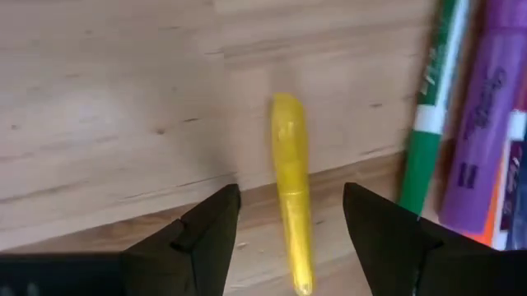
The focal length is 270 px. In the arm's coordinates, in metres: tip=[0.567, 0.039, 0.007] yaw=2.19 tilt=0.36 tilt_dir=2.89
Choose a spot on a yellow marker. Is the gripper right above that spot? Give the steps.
Yellow marker: pixel (288, 122)
Going straight down, the gripper lands at: (293, 193)
Offset right in the picture ≈ -0.004 m
Offset up in the picture ≈ 0.029 m
Picture right, in the arm's axes = (cos(yaw), sin(yaw)) = (cos(2.19), sin(2.19)) = (-0.580, 0.814)
Picture up, in the arm's axes = (-sin(yaw), cos(yaw)) = (-0.814, -0.580)
Move = offset right * picture right + offset up * picture up = -0.004 * (-0.580, 0.814) + 0.029 * (-0.814, -0.580) = (-0.021, -0.020) m
New position = tip + move = (0.567, 0.039) + (-0.021, -0.020) = (0.546, 0.019) m
Distance to move = sqrt((-0.021)^2 + (-0.020)^2) = 0.029 m
Lined up (within 0.02 m)? 0.029 >= 0.02, so no
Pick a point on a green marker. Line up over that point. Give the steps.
Green marker: pixel (434, 95)
Going straight down, the gripper lands at: (293, 193)
Offset right in the picture ≈ 0.063 m
Offset up in the picture ≈ 0.040 m
Picture right, in the arm's axes = (cos(yaw), sin(yaw)) = (cos(2.19), sin(2.19)) = (-0.580, 0.814)
Picture up, in the arm's axes = (-sin(yaw), cos(yaw)) = (-0.814, -0.580)
Move = offset right * picture right + offset up * picture up = 0.063 * (-0.580, 0.814) + 0.040 * (-0.814, -0.580) = (-0.069, 0.028) m
New position = tip + move = (0.567, 0.039) + (-0.069, 0.028) = (0.498, 0.067) m
Distance to move = sqrt((-0.069)^2 + 0.028^2) = 0.074 m
Lined up to begin with (within 0.02 m)? 0.074 >= 0.02, so no
